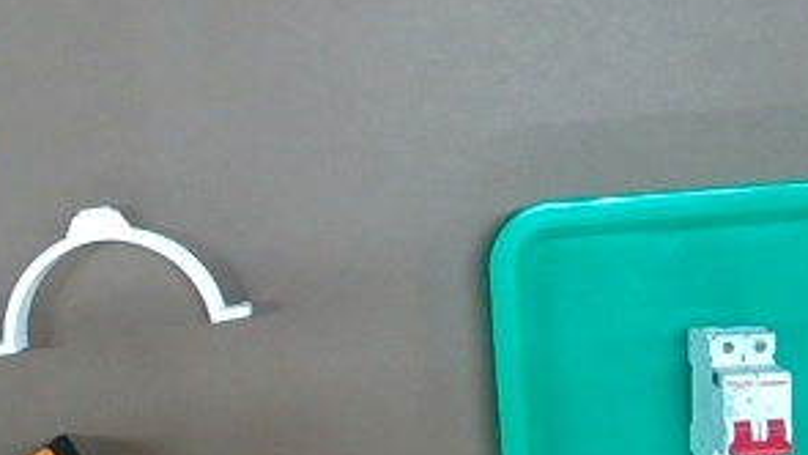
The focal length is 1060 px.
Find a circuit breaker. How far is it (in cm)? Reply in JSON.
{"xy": [743, 393], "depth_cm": 54.2}
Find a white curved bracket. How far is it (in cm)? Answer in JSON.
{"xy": [97, 223], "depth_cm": 57.8}
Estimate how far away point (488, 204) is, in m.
0.595
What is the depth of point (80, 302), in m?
0.596
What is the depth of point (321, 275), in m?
0.597
